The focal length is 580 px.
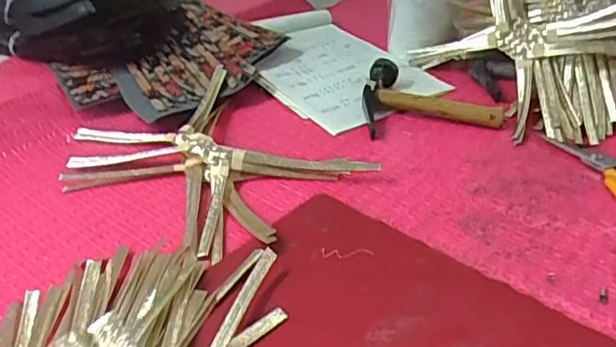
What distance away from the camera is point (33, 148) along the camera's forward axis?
1.965 ft

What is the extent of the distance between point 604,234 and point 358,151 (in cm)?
23.9

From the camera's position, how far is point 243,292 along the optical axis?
0.40 metres

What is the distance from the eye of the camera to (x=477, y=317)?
0.39m

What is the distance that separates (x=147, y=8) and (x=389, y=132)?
1.129 feet

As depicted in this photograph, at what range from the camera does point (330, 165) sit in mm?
544

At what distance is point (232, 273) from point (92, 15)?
1.228 ft

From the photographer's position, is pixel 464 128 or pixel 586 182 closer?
pixel 586 182

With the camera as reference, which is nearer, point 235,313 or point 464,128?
point 235,313

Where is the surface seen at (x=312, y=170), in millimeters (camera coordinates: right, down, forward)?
(4, -3, 547)

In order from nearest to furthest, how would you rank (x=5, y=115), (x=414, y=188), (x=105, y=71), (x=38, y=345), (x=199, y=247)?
(x=38, y=345) < (x=199, y=247) < (x=414, y=188) < (x=5, y=115) < (x=105, y=71)

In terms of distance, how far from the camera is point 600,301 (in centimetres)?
42.3

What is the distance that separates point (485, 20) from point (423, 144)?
0.678ft

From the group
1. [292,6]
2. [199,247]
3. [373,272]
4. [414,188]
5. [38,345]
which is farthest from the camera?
[292,6]

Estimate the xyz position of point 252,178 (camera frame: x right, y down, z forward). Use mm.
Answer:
(-53, 5, 550)

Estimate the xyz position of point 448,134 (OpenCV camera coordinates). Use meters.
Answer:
(0.150, -0.042, 0.615)

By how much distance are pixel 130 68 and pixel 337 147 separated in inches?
10.50

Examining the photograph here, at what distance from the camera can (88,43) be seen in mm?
658

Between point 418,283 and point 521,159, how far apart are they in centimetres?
23.9

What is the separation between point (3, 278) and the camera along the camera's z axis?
0.44 metres

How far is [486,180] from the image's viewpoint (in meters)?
0.55

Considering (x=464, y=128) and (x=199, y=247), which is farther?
(x=464, y=128)

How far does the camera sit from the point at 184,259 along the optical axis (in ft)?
1.38
